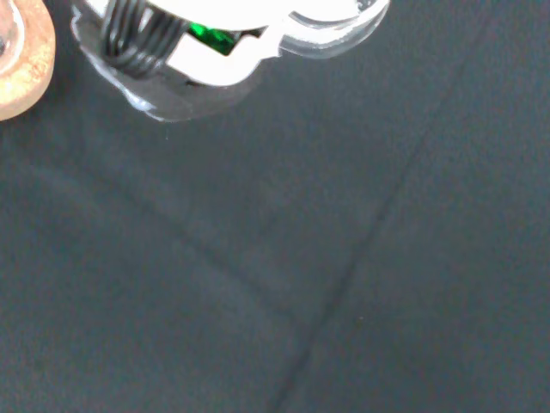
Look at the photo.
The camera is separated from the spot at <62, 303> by 0.291 meters.
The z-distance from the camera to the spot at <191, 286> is 0.323 meters.
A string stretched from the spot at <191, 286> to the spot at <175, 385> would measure 0.058 meters.
